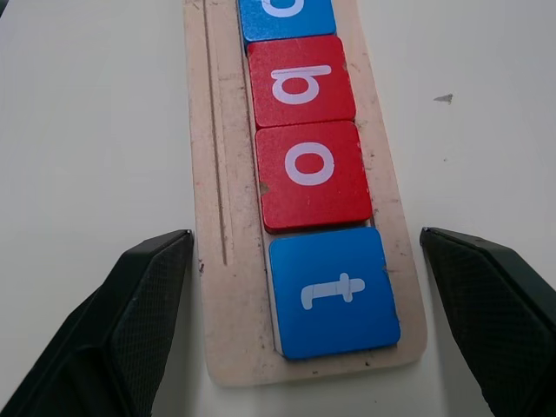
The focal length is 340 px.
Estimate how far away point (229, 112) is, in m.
0.11
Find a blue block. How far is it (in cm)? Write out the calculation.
Position in the image: (346, 314)
Endpoints: (323, 233), (341, 352)
Size in pixels = √((341 - 323)² + (352 - 233)²) = 120 px
Physical size ≈ 3.0 cm
Depth = focal length × physical size / size in pixels = 340 × 3.0 / 120 = 8.5 cm
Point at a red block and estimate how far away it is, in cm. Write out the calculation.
Position in the image: (300, 77)
Endpoints: (252, 86), (349, 77)
Size in pixels = √((349 - 252)² + (86 - 77)²) = 97 px
Physical size ≈ 3.0 cm
Depth = focal length × physical size / size in pixels = 340 × 3.0 / 97 = 10.5 cm
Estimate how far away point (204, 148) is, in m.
0.11
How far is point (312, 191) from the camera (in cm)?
9.6
